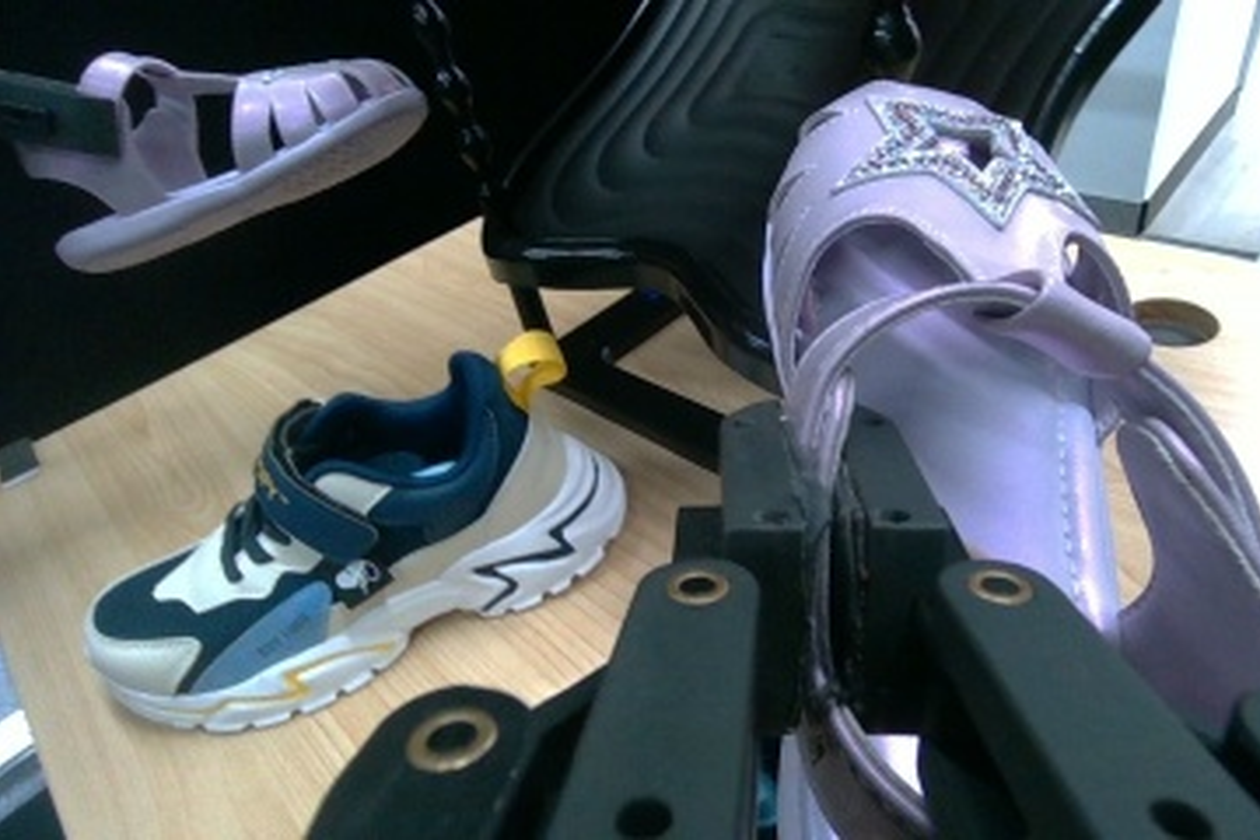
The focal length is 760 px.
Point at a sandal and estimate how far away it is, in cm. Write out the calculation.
Pixel: (327, 113)
Edges: (70, 180), (365, 60)
Size in pixels = sqrt((365 - 70)^2 + (180 - 60)^2) = 318 px
Actual size: about 13.5 cm
Distance from the camera = focal length * actual size / size in pixels = 760 * 13.5 / 318 = 32.3 cm
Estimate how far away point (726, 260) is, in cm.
32.3
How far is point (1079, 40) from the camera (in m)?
0.296
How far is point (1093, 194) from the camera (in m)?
1.716
